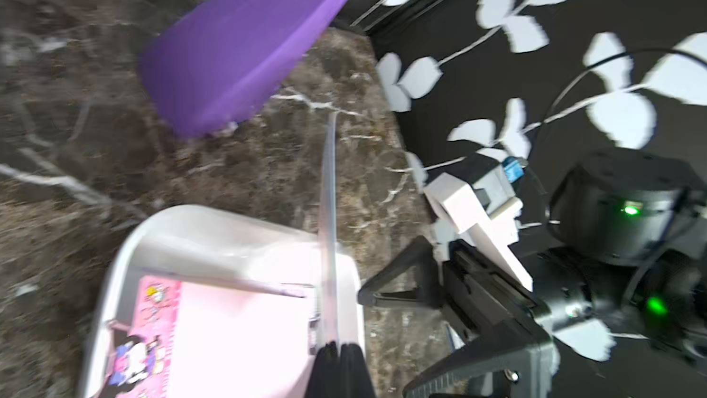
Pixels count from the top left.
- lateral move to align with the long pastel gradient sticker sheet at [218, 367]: Left 93 mm.
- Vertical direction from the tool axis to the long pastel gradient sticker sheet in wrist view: Down.
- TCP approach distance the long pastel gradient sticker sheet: 105 mm.
